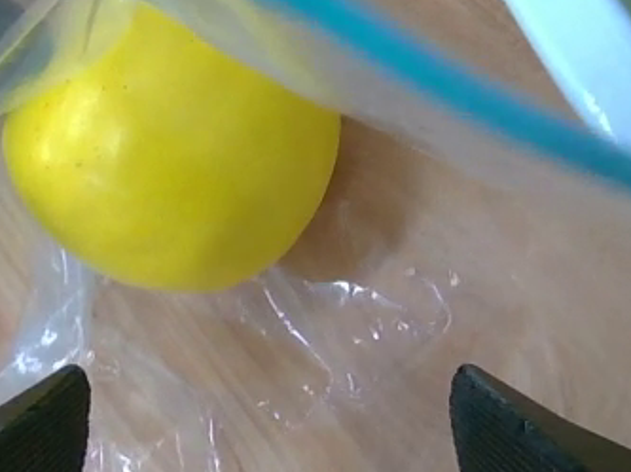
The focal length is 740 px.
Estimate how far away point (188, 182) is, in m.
0.152
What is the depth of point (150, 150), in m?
0.149
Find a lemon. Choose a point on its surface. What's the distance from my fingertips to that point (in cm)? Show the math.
Where the fingertips would meet: pixel (270, 394), depth ≈ 14.9 cm
Lemon: pixel (173, 165), depth ≈ 15.0 cm
Forward = object depth − fingertip depth = 15.0 − 14.9 = 0.1 cm
Right of the fingertips ≈ -2.0 cm
Down from the fingertips ≈ -4.7 cm
Straight-line distance = √(forward² + right² + down²) = √(0.1² + (-2.0)² + (-4.7)²) = 5.1 cm
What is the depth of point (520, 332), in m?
0.185
